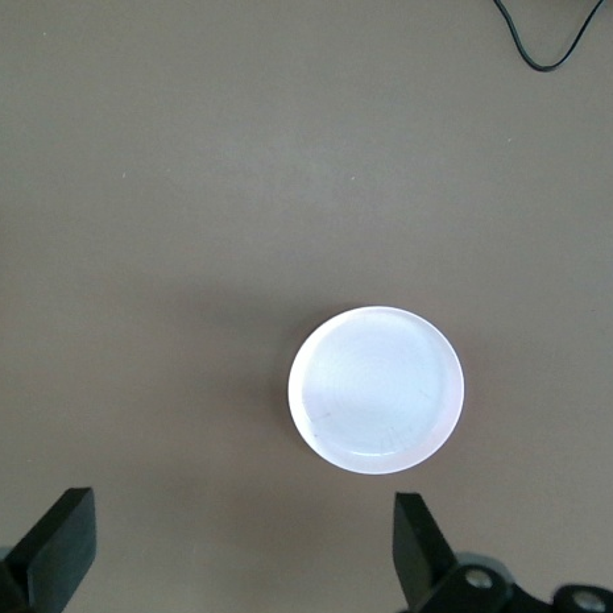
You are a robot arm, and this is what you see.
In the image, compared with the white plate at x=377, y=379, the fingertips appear lower.
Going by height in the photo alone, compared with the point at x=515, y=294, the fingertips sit lower.
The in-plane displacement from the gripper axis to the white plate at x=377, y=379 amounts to 11.7 centimetres right and 5.1 centimetres down.
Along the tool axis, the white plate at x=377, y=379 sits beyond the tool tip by 38.5 centimetres.
